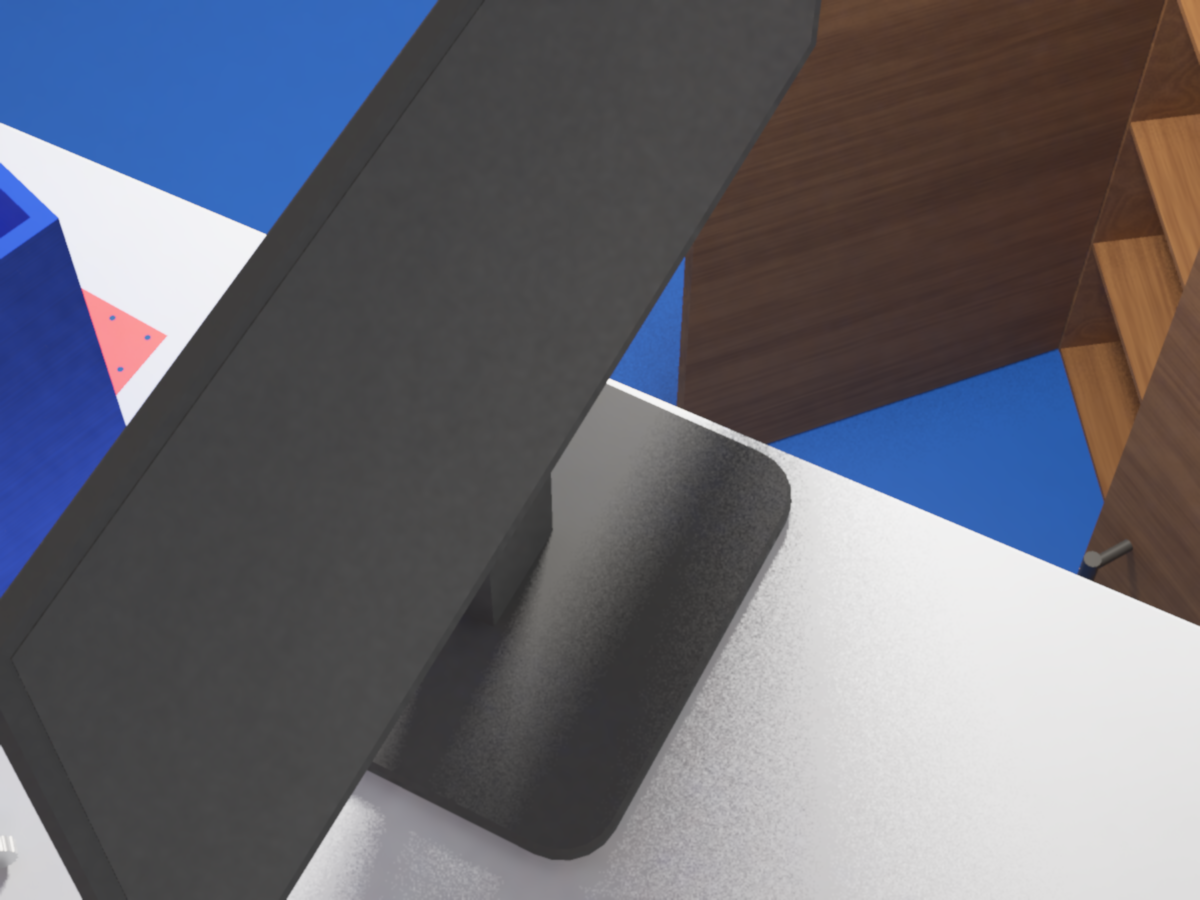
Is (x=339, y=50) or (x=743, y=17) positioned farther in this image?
(x=339, y=50)

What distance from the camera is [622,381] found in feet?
6.769

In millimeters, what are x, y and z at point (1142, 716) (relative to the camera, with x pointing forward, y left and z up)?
(1052, -238, -117)

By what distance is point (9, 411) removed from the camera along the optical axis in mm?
976

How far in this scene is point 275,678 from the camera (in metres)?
0.788

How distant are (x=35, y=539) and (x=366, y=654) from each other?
0.249 meters

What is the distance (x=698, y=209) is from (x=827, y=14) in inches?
21.91

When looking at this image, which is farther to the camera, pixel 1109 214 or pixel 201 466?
pixel 1109 214

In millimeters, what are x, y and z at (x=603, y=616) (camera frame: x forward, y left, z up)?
(1065, -2, -74)

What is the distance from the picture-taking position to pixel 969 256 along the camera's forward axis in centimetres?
189.0

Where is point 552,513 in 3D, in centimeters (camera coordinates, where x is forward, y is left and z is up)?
(109.1, 2.2, -2.9)

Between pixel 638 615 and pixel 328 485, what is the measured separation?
0.330 metres

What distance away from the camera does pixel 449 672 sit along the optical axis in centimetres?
105.1

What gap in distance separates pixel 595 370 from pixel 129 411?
25.7 cm

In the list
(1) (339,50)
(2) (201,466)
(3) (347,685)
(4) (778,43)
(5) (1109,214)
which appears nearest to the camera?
(2) (201,466)

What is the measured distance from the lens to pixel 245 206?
7.076 ft

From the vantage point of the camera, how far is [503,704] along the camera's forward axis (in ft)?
3.421

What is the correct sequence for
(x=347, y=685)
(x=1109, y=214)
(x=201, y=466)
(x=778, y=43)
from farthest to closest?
(x=1109, y=214)
(x=778, y=43)
(x=347, y=685)
(x=201, y=466)

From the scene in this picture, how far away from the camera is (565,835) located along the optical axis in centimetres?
101.2

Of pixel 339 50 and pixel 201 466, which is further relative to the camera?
pixel 339 50

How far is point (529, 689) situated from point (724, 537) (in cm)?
11.5

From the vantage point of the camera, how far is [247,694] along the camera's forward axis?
0.769 metres

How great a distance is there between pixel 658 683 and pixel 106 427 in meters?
0.264
